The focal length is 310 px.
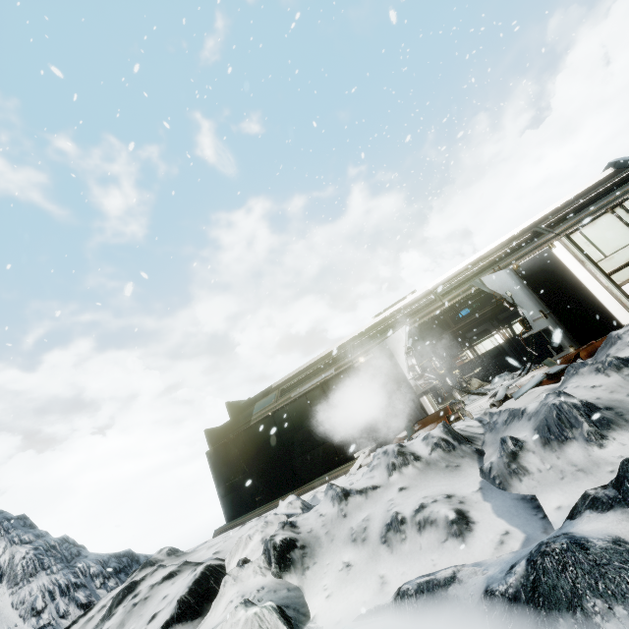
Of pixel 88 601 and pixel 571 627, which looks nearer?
pixel 571 627

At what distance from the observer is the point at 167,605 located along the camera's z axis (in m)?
5.36

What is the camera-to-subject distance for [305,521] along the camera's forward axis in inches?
224

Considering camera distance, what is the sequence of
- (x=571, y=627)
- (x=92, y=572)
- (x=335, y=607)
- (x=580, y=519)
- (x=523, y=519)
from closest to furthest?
(x=571, y=627)
(x=580, y=519)
(x=523, y=519)
(x=335, y=607)
(x=92, y=572)

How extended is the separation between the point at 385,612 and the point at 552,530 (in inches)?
78.4

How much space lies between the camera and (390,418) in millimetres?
10023

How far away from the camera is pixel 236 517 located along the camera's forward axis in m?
11.6

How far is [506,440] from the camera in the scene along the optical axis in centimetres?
457

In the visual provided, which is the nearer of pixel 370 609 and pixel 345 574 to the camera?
pixel 370 609

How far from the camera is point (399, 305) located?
1345cm

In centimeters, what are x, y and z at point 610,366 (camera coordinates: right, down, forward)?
(450, 78, 478)

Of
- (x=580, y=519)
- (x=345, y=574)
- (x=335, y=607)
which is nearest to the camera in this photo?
(x=580, y=519)

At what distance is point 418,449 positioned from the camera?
230 inches

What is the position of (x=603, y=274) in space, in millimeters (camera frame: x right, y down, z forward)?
(7521, -1034, 8172)

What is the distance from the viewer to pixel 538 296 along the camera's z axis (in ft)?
28.5

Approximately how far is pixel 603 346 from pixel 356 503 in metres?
5.36

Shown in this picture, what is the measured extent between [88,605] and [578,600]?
12100mm

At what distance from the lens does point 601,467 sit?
3.69 metres

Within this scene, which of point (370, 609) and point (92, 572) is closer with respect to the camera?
point (370, 609)

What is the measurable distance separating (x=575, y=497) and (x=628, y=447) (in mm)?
889

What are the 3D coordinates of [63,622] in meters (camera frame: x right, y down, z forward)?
(-6.57, 8.07, 8.23)

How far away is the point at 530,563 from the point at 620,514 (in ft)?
2.94

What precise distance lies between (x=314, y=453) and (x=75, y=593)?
25.3 ft
